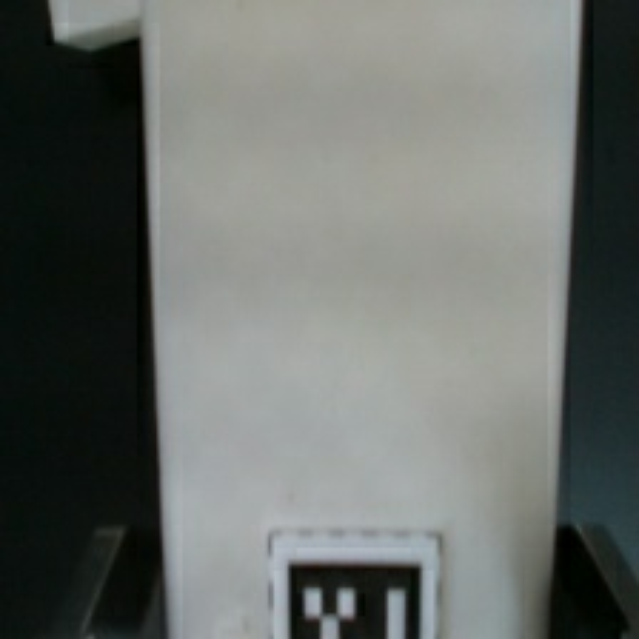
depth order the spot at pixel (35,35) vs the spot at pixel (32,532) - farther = spot at pixel (32,532)
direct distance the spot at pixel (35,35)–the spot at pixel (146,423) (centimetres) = 12.3
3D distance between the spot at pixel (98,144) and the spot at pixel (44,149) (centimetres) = 2.8
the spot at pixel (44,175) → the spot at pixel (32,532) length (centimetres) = 11.7
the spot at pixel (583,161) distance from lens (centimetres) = 22.1
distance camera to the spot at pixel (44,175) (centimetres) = 23.2
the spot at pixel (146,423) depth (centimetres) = 25.0
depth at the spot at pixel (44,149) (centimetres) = 23.0
